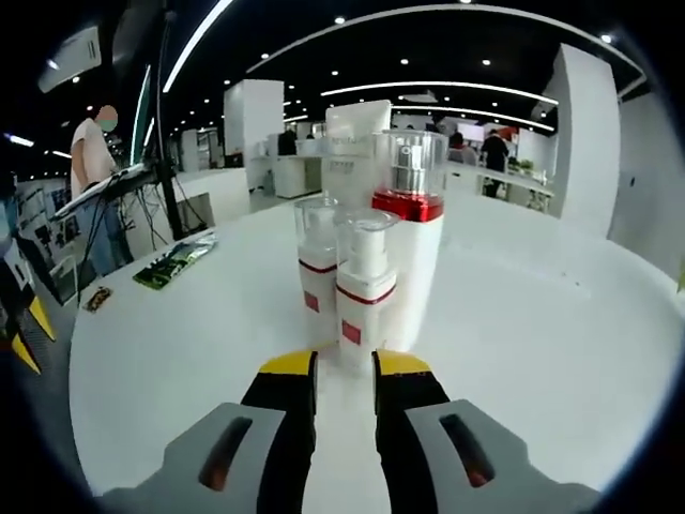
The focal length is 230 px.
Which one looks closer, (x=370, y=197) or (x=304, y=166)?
(x=370, y=197)

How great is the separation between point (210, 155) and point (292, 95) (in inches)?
100.46

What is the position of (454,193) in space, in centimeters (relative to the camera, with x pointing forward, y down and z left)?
(74.9, -22.0, -40.7)

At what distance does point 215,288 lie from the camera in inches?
10.15

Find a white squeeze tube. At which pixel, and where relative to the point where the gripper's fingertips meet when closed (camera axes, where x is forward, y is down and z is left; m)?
(356,145), offset (0.010, -0.126, 0.003)

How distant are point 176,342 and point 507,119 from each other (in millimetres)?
6527

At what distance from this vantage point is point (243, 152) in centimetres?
389.7

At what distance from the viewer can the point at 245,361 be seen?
16.5 cm

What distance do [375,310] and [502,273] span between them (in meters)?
0.27

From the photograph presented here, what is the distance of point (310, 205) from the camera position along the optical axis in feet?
0.48

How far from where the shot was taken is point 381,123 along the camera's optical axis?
4.79 inches

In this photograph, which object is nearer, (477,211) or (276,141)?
(477,211)

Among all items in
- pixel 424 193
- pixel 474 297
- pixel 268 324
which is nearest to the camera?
pixel 424 193

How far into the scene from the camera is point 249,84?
3.35 m

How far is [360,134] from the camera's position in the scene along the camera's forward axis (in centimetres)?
13.4

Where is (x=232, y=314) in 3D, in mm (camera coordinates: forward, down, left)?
(218, 67, 121)

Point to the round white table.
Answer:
[161, 353]

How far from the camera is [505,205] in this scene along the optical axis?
2.149ft

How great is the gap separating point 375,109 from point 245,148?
4.65 metres
